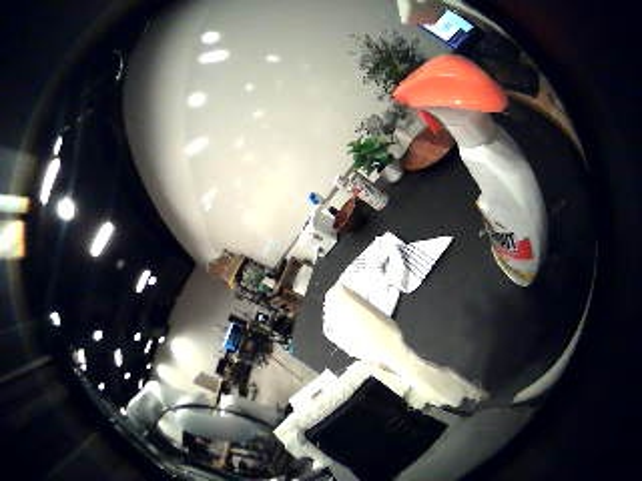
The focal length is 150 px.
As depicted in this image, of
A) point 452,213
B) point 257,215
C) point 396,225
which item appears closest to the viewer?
point 452,213

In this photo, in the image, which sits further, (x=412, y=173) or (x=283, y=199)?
(x=283, y=199)

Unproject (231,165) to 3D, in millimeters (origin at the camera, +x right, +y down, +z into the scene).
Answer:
(-667, -550, 992)

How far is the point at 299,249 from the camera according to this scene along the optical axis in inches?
65.47

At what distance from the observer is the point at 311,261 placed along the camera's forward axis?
70.94 inches

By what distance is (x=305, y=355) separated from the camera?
0.51 meters

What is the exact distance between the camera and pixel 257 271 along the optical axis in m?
1.65

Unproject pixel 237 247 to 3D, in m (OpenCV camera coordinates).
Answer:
(-1.246, 0.156, 2.154)

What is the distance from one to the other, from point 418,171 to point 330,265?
1.915 ft

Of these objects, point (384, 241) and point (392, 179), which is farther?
point (392, 179)

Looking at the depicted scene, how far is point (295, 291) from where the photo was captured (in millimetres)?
1440

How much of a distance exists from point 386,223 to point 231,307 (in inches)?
240.79

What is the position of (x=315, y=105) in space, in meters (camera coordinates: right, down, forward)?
(-0.016, -0.634, 0.581)

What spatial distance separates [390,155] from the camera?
0.47 m

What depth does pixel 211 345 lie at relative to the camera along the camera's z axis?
3737mm

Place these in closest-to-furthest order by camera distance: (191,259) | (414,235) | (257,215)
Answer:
(414,235), (257,215), (191,259)

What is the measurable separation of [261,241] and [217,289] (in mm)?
4947

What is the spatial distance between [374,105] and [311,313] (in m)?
1.00

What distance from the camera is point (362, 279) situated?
1.268ft

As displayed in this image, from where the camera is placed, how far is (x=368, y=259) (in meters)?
0.38

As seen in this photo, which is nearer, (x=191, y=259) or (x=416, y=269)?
(x=416, y=269)

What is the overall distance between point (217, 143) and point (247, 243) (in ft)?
4.45

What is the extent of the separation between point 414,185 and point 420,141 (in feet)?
0.66
